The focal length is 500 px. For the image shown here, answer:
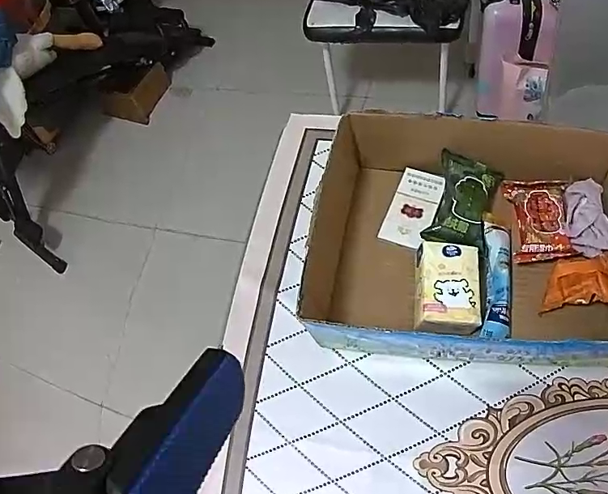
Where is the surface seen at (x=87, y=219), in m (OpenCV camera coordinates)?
(-0.807, -0.084, 1.709)

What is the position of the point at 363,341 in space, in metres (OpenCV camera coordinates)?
(0.057, 0.095, 0.493)

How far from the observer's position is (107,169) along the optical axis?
1791 millimetres

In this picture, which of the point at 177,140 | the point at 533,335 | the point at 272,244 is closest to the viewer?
the point at 533,335

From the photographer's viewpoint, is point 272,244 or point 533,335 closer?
point 533,335

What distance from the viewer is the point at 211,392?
0.105 metres

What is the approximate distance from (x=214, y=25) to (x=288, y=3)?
13.52 inches

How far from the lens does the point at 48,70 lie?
1451 millimetres

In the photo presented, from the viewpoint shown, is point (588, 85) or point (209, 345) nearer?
point (588, 85)

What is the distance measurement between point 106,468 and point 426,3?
1324 mm

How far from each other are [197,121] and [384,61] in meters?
0.730

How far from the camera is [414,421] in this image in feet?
1.655

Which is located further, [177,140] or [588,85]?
[177,140]

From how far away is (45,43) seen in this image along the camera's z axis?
139.9 centimetres

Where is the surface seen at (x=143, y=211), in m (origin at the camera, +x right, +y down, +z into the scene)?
(-0.561, -0.109, 1.658)

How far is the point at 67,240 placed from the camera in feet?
5.533

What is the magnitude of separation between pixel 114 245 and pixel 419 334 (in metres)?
1.418

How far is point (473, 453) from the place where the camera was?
18.63 inches

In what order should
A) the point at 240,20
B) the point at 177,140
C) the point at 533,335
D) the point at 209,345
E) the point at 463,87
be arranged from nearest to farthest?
the point at 533,335 < the point at 209,345 < the point at 463,87 < the point at 177,140 < the point at 240,20

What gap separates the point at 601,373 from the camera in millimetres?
468

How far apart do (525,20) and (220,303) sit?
3.745ft

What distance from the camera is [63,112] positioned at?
1.974 meters

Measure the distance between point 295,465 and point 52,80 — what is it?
4.813 ft
